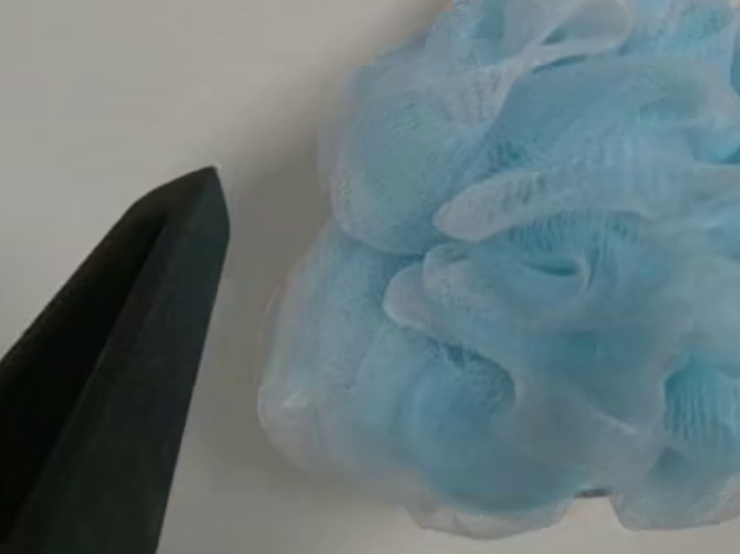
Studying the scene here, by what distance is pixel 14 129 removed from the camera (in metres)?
0.40

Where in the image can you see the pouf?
[573,241]

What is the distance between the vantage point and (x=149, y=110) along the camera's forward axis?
0.39m

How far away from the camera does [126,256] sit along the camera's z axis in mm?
109

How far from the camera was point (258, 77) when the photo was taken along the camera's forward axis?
38.3cm

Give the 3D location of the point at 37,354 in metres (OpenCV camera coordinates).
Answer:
(-0.028, 0.006, 0.096)

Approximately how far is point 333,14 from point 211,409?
14.2 cm

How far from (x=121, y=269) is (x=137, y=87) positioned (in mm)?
297

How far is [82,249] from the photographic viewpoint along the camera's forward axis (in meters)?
0.39

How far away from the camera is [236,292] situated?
369mm

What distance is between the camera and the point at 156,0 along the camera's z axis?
39.6cm

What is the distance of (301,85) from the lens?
37.8 centimetres

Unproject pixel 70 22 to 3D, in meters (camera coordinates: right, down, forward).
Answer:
(-0.105, -0.092, 0.402)
